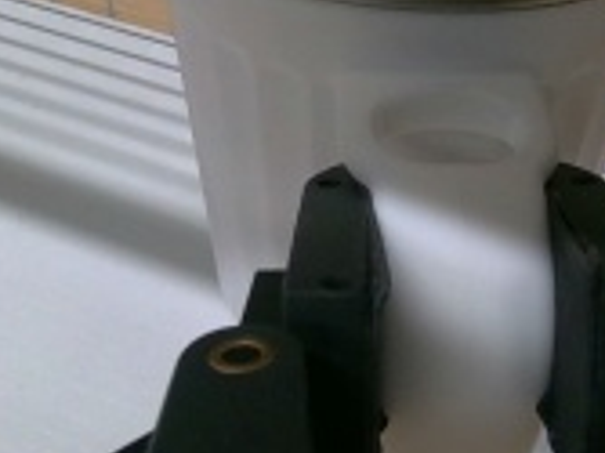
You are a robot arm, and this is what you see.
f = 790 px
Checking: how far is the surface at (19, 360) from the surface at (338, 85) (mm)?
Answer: 131 millimetres
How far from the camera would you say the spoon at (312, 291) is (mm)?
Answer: no spoon visible
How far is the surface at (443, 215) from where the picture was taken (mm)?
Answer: 77 millimetres
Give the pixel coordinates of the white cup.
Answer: (414, 74)
